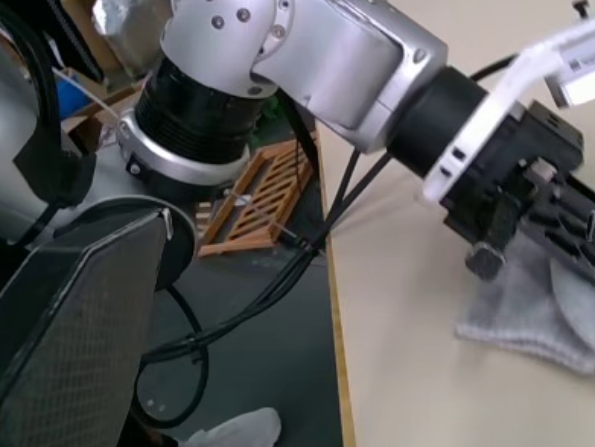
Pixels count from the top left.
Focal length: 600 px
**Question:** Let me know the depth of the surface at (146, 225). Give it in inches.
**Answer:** 4 in

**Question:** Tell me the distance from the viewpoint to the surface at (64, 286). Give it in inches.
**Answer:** 3 in

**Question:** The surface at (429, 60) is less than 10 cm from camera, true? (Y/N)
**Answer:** N

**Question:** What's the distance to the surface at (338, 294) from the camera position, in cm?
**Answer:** 35 cm

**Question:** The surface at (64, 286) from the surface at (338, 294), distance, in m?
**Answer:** 0.28 m

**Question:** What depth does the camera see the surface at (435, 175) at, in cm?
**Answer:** 23 cm

